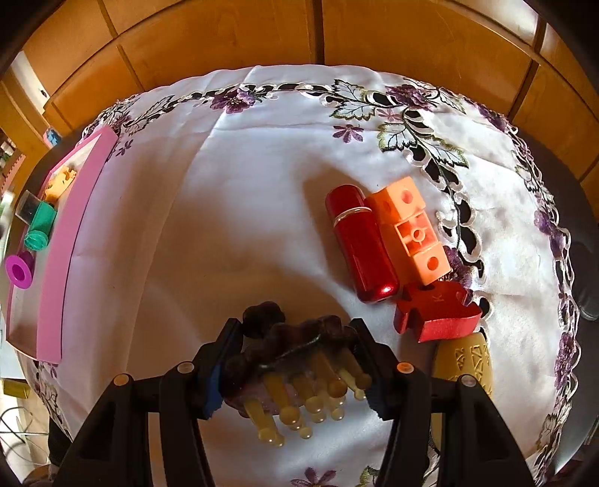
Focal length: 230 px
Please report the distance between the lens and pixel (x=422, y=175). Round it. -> 6 in
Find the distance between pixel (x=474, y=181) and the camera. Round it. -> 6 in
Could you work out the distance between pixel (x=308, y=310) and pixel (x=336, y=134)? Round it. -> 6 in
